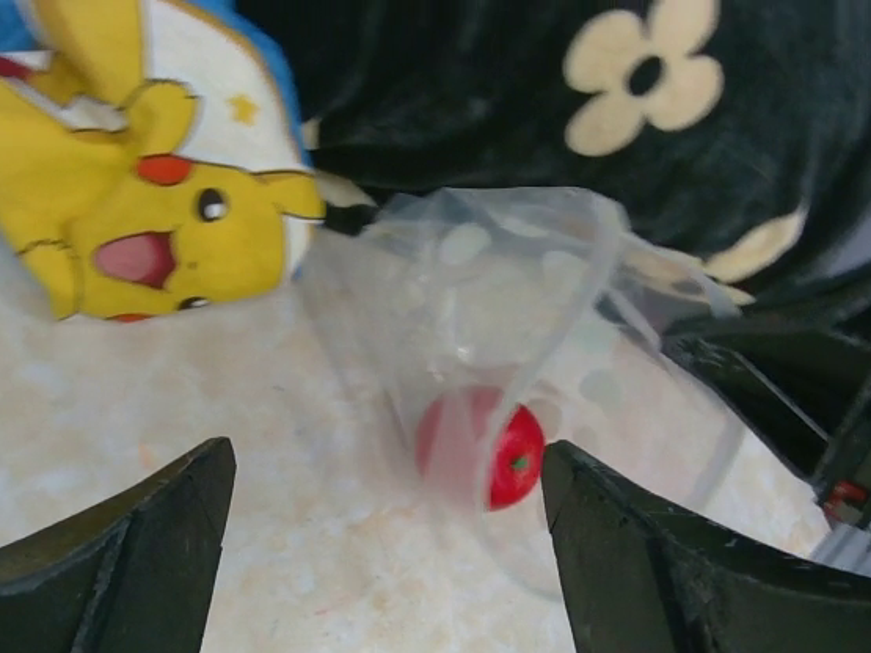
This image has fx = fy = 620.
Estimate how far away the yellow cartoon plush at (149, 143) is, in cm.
30.4
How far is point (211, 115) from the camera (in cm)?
29.5
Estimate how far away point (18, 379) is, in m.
0.325
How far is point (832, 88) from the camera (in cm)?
40.5
